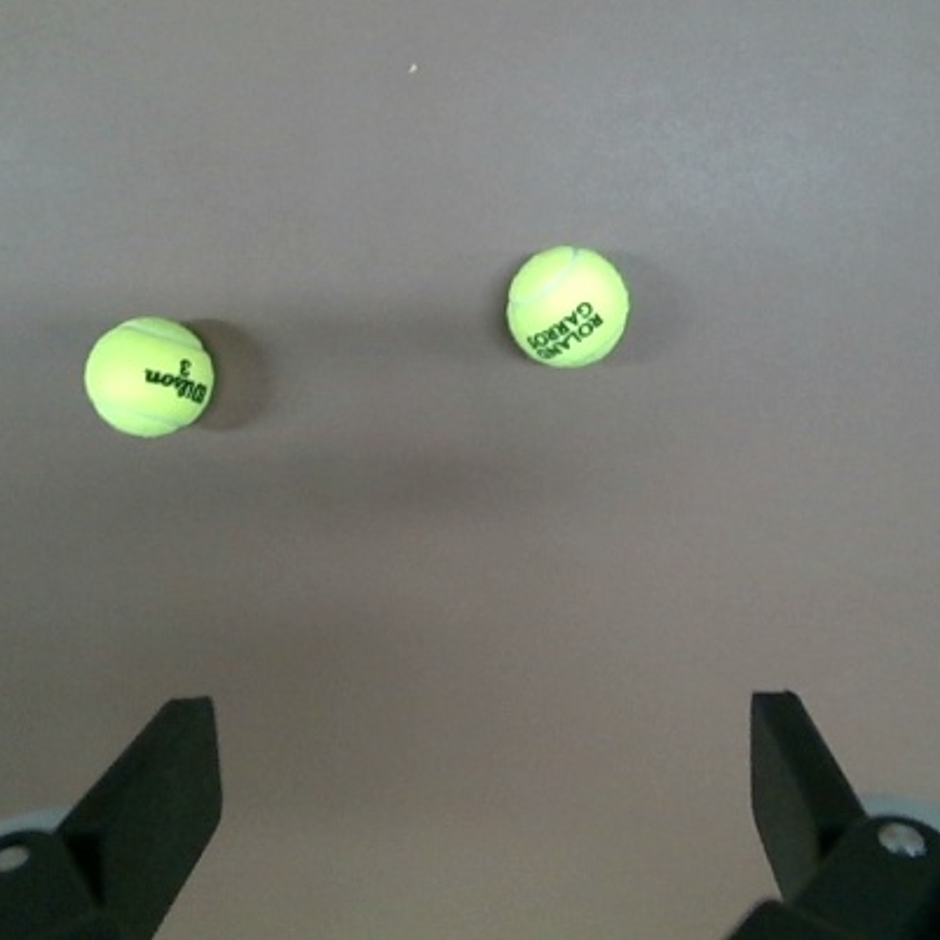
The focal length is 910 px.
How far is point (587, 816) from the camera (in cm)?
60.9
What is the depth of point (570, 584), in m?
0.580
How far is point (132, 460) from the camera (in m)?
0.571
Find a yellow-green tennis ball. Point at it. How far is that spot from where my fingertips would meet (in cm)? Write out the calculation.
Where the fingertips would meet: pixel (484, 711), depth ≈ 16.4 cm
Yellow-green tennis ball: pixel (151, 376), depth ≈ 49.7 cm
Forward = object depth − fingertip depth = 49.7 − 16.4 = 33.3 cm
Right of the fingertips ≈ -20.5 cm
Down from the fingertips ≈ -6.2 cm
Total distance = √(forward² + right² + down²) = √(33.3² + (-20.5)² + (-6.2)²) = 39.6 cm
